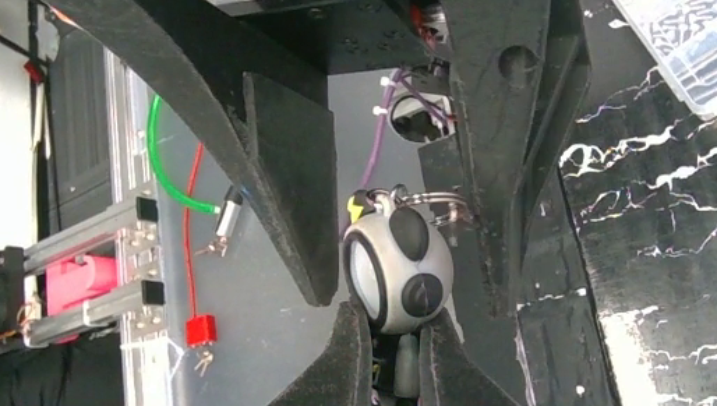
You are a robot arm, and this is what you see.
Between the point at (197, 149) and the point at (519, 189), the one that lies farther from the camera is the point at (197, 149).
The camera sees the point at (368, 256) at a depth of 0.127 m.
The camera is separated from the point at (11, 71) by 2.432 m.
